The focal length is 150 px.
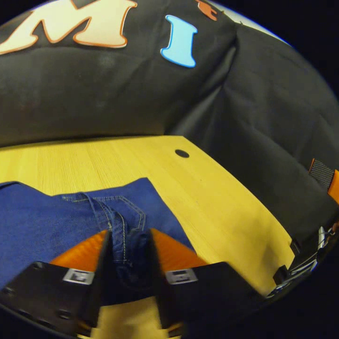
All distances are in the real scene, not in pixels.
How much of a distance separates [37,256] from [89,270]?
133 millimetres

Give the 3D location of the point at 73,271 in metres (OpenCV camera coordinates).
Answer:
(-0.045, 0.063, 0.049)

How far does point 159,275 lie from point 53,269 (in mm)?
58

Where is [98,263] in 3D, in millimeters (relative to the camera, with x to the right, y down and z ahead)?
(-38, 66, 67)

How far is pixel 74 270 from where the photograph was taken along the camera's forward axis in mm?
51

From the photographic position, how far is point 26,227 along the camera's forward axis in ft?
0.392

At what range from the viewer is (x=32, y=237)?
11.5cm

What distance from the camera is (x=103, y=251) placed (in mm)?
83

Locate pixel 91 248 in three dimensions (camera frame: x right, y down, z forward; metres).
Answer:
(-0.054, 0.067, 0.086)

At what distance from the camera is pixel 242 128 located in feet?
2.478

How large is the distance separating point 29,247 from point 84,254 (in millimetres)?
127

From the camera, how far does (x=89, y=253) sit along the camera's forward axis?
0.257ft

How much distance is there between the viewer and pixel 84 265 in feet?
0.206

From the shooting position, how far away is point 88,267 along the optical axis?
61mm

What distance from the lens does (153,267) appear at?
72 mm

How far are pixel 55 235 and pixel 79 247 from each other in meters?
0.103

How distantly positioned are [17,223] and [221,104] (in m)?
0.982

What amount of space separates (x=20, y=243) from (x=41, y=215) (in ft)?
0.204
